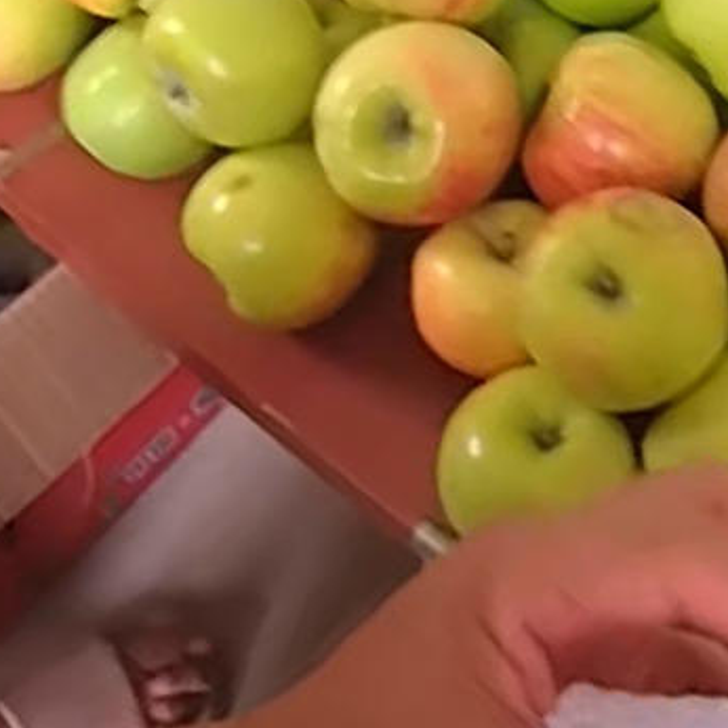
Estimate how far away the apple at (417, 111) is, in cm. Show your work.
Opposite edges: (312, 123), (523, 123)
Actual size ≈ 7.0 cm
Size in pixels = 523 - 312 = 211 px
Focal length ≈ 1320 px
Depth = focal length · actual size / size in pixels = 1320 · 7.0 / 211 = 43.8 cm
